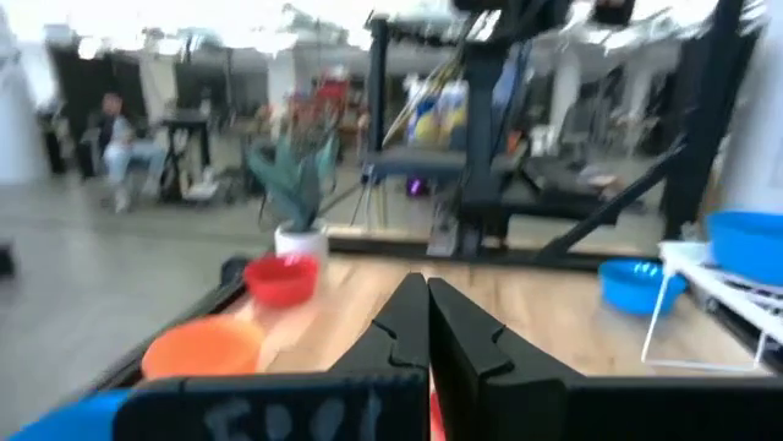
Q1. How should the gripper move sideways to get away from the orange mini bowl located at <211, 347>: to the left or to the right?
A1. Right.

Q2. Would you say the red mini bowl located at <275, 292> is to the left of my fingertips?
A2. Yes.

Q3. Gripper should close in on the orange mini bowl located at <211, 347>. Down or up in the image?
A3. Down.

